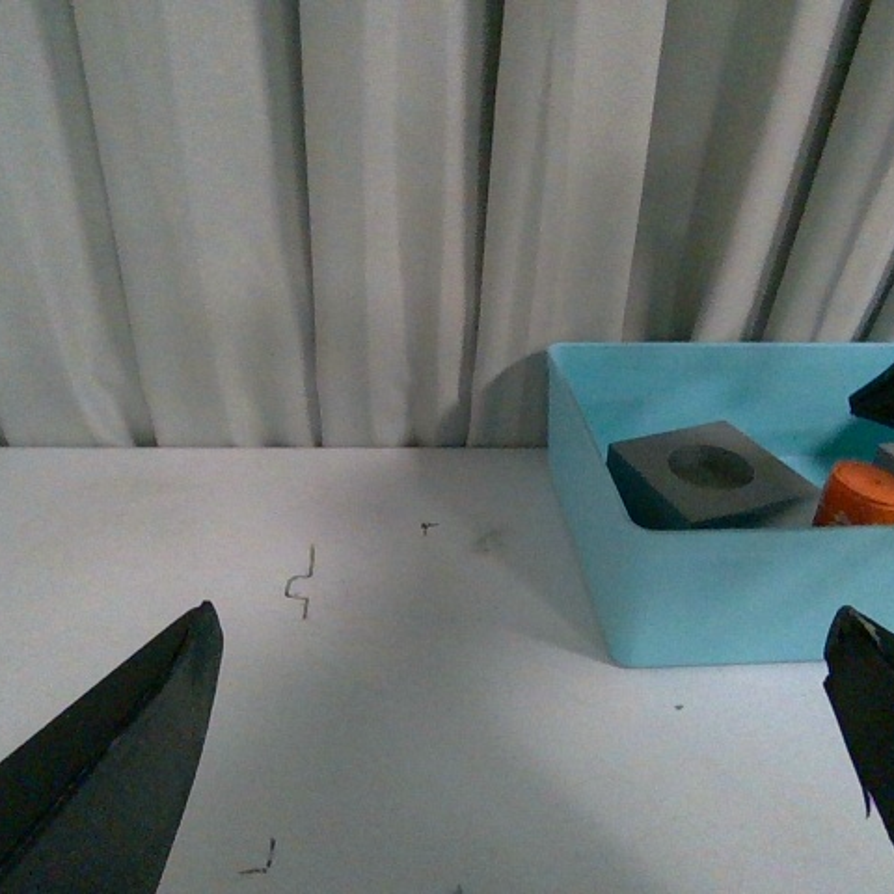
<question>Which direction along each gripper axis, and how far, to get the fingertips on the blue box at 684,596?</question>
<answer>4.6 in to the right; 7.2 in down; 8.5 in forward</answer>
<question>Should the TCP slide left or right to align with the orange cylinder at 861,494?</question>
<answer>right</answer>
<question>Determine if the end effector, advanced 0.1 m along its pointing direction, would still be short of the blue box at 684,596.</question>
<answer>yes</answer>
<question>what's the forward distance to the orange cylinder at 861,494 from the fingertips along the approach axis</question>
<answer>10.2 in</answer>
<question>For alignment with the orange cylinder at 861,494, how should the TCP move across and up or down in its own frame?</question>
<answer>8.6 in to the right; 5.8 in down</answer>
